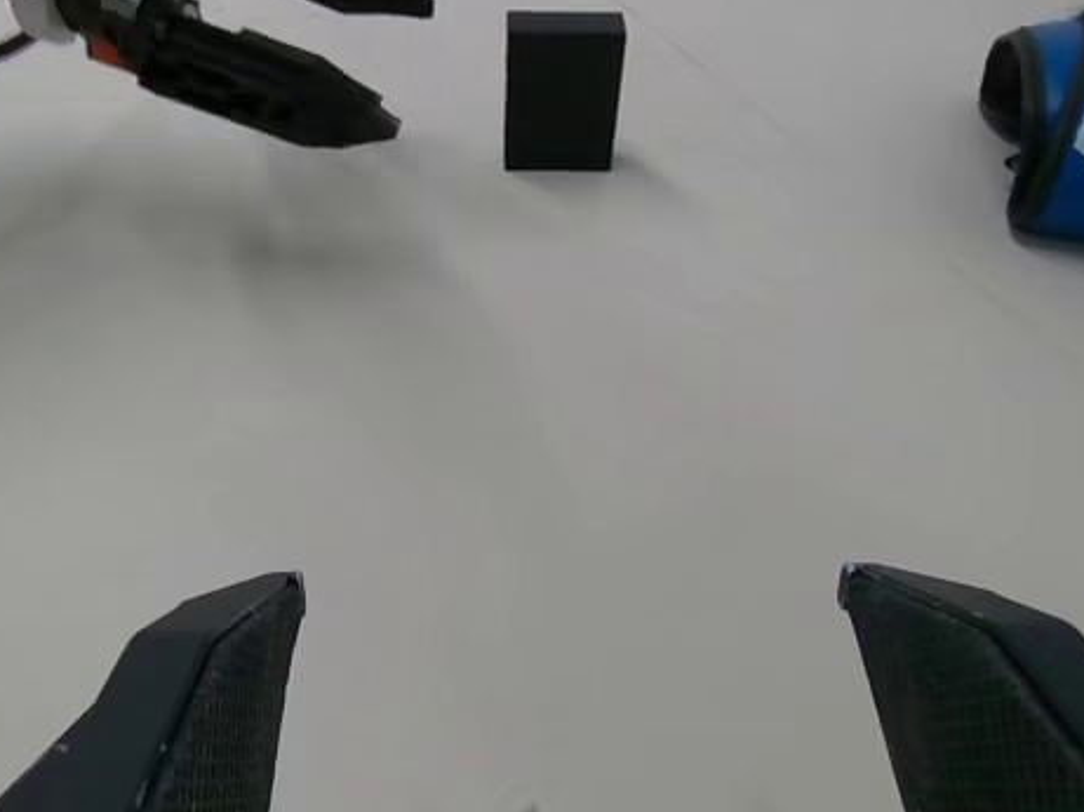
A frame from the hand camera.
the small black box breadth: 1.6 inches
